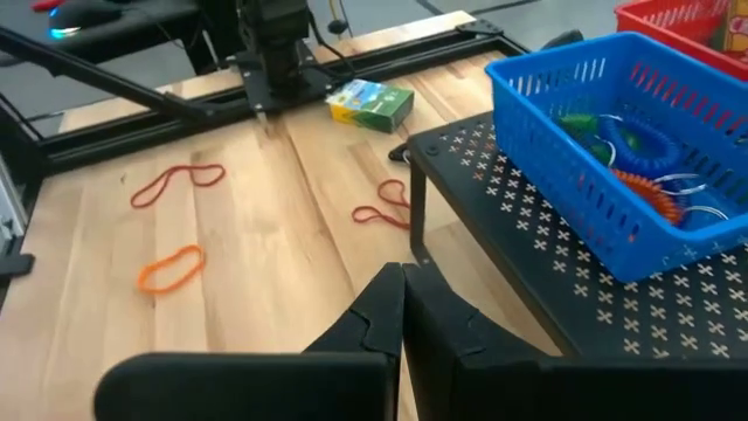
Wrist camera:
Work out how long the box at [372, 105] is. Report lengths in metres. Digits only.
0.12
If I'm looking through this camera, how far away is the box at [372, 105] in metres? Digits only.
0.52
